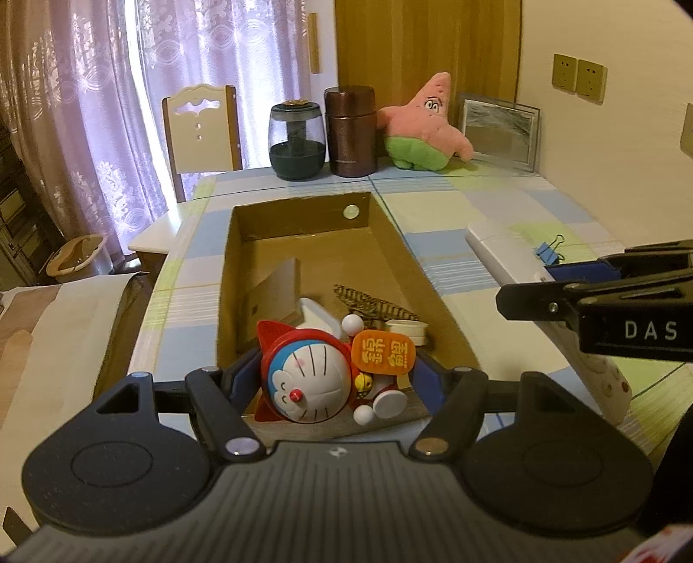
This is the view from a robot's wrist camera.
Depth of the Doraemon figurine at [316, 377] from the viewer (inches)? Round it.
~5 inches
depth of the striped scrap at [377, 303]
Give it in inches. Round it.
~14 inches
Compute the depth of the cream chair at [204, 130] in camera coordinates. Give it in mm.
~1168 millimeters
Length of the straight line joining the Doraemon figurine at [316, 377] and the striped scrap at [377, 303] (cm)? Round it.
~25 centimeters
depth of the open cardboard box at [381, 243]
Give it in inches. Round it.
~18 inches
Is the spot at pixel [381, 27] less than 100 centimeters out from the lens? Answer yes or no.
yes
